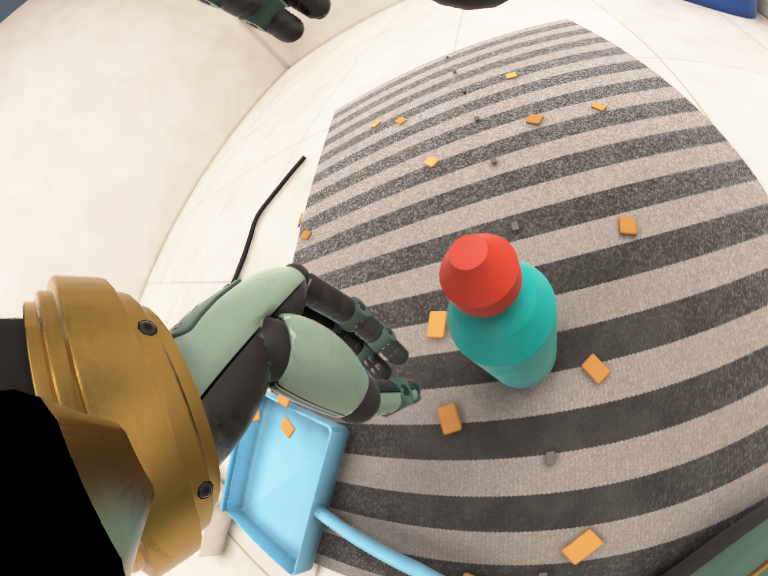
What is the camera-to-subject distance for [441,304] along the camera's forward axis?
0.32 metres

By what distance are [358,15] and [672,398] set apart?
9.960 feet

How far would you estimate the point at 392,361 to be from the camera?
0.500 feet

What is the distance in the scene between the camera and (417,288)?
34.2 centimetres

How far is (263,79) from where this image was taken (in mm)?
2218

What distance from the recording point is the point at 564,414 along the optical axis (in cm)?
20.1

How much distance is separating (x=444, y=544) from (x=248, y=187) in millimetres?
1094

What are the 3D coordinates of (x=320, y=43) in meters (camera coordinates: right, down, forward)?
(-0.627, -2.416, 2.107)

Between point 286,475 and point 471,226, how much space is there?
1.331ft

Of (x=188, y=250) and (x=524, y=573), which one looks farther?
(x=188, y=250)

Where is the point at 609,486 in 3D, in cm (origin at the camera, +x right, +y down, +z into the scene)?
(18.7, 16.5, 14.8)

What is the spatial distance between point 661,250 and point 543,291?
8.26 inches

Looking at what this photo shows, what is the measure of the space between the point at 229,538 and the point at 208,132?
2.62 meters

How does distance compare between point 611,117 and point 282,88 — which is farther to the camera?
point 282,88

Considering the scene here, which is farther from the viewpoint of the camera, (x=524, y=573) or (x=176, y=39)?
(x=176, y=39)

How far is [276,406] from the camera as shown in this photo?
0.38 m

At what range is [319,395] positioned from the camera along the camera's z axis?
7.9 centimetres

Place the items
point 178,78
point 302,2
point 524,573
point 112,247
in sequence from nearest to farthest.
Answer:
1. point 302,2
2. point 524,573
3. point 112,247
4. point 178,78

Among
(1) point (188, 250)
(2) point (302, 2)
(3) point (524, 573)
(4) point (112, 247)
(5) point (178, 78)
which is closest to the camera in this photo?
(2) point (302, 2)

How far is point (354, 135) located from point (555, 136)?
0.45 meters

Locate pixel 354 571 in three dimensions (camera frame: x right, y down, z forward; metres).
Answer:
(-0.034, 0.323, 0.217)

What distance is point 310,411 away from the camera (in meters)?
0.34

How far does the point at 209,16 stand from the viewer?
5.059 feet
